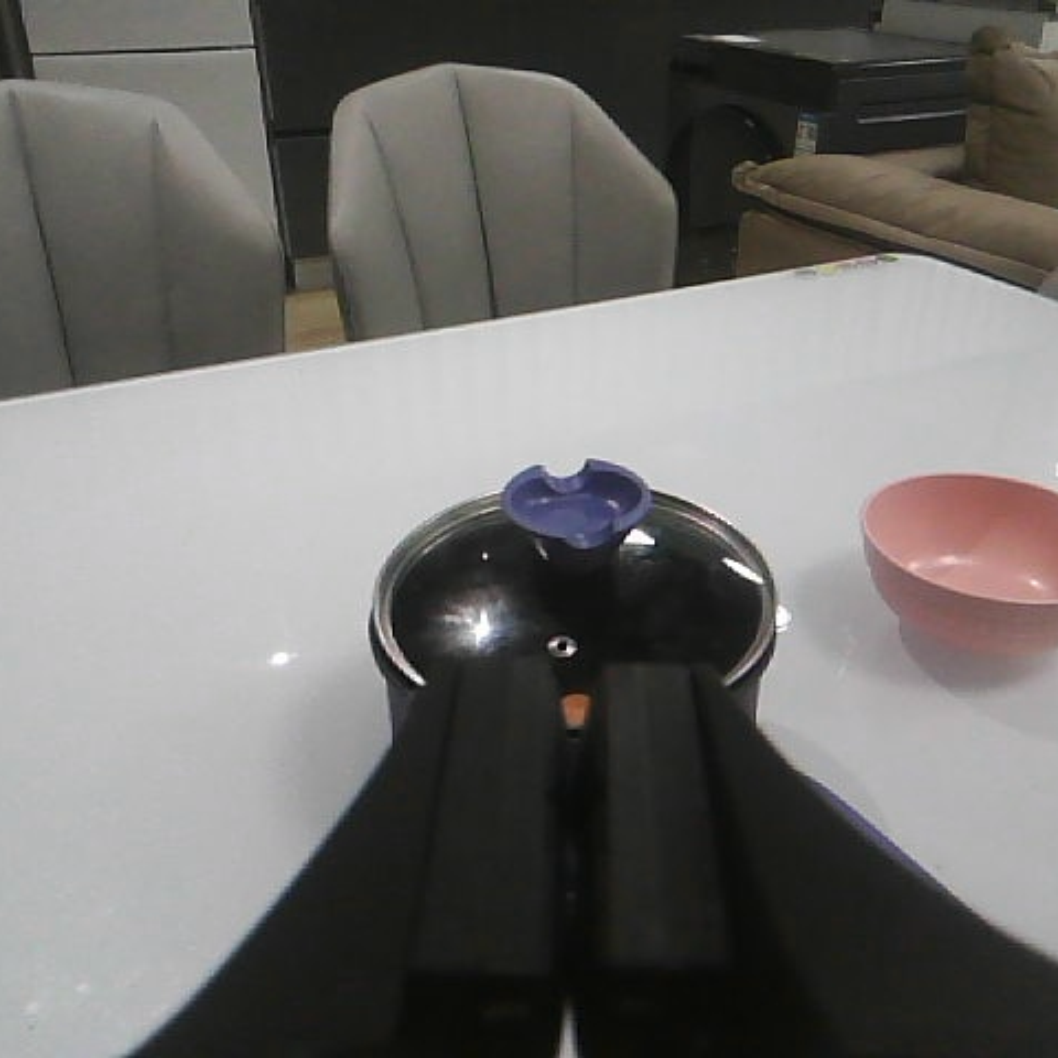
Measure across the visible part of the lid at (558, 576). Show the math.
Real size ≈ 16.6 cm
Endpoints: (380, 576), (770, 576)
Size in the image = 770 - 380 = 390 px
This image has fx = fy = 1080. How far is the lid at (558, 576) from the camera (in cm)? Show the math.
Depth = focal length × real size / size in the image = 1080 × 16.6 / 390 = 46.0 cm
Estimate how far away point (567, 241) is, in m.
1.419
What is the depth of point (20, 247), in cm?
118.2
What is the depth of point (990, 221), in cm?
150.6
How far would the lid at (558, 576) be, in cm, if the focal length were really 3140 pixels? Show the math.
Depth = focal length × real size / size in the image = 3140 × 16.6 / 390 = 133.7 cm
